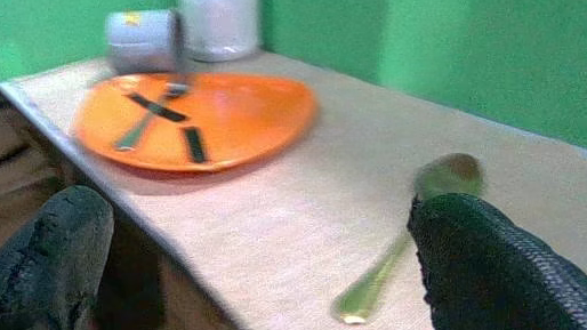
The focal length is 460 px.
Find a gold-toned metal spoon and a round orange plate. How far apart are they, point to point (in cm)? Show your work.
Gold-toned metal spoon: at (455, 172), depth ~ 34.5 cm
Round orange plate: at (216, 141), depth ~ 39.2 cm
Offset in the image plane ~ 18.2 cm
Depth offset = 39.2 - 34.5 = 4.7 cm
Distance = sqrt(offset in the image plane**2 + depth offset**2) = sqrt(18.2**2 + 4.7**2) = 18.8 cm
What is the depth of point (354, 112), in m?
0.454
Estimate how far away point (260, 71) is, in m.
0.572
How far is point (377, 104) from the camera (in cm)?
47.0
